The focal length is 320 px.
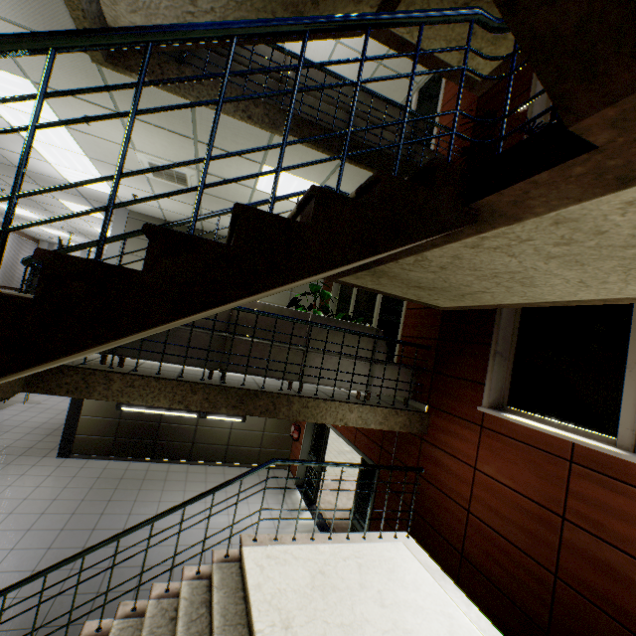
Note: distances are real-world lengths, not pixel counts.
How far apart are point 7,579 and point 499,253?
7534 mm

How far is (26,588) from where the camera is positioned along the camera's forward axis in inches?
178

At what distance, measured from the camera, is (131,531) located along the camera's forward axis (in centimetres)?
338

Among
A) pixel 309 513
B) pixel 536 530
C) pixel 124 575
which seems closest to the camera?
pixel 536 530

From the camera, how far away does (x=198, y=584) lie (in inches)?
136

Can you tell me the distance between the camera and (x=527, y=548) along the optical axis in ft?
10.1

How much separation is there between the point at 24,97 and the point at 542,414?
4.46m

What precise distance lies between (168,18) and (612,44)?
4.11 metres

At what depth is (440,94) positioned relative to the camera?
613 centimetres

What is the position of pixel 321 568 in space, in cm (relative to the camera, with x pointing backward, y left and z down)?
(-356, -4, 281)

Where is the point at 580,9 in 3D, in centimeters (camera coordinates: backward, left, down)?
(-81, -67, -78)

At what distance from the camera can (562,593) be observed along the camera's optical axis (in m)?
2.73

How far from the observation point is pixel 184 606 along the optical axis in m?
3.17

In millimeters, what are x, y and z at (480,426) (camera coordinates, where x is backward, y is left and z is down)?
(-3836, -1960, 1313)

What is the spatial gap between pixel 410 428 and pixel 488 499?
4.08 feet

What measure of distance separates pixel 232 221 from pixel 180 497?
822 centimetres

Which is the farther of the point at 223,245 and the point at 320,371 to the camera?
the point at 320,371

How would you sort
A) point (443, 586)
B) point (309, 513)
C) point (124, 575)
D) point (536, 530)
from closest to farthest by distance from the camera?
point (536, 530) < point (443, 586) < point (124, 575) < point (309, 513)

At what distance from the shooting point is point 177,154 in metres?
5.20

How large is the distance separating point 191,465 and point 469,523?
26.1ft

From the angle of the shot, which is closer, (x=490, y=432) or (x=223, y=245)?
(x=223, y=245)

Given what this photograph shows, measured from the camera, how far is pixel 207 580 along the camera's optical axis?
353 centimetres

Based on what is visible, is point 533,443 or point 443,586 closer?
point 533,443
